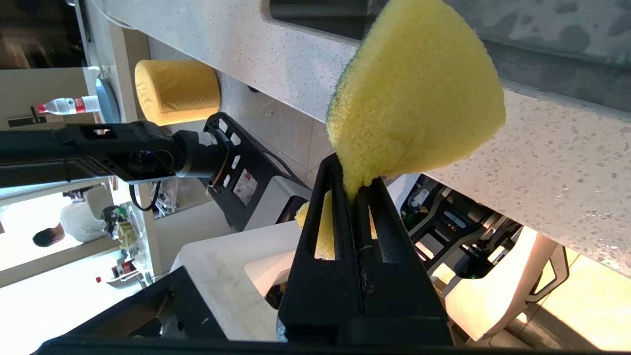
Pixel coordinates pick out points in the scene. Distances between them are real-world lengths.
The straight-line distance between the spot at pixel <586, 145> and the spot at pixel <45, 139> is 534 mm.
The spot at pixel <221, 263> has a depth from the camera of 301 mm.
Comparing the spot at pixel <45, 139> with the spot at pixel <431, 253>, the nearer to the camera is the spot at pixel <45, 139>.
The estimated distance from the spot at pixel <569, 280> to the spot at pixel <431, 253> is 479 mm.
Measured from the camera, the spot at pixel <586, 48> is 346 mm away.
